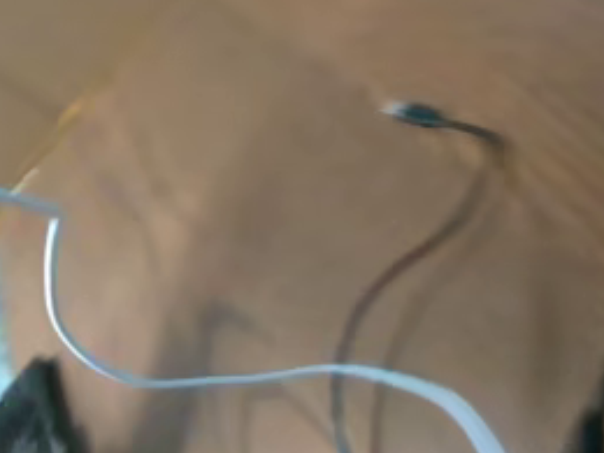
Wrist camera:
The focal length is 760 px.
> Estimate depth: pixel 219,221. (Unit: cm) A rough figure will do.
67 cm.
> Estimate depth: pixel 5,80. (Unit: cm) A rough figure will do.
97 cm.
> Estimate depth: pixel 268,105. (Unit: cm) A rough figure will do.
70 cm.
